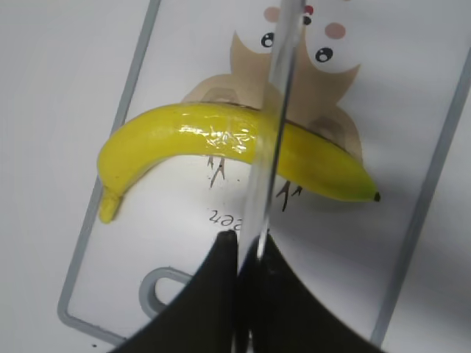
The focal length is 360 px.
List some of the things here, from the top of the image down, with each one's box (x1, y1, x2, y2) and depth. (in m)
1. white cutting board: [68, 0, 471, 338]; 0.238 m
2. yellow banana: [98, 103, 379, 223]; 0.216 m

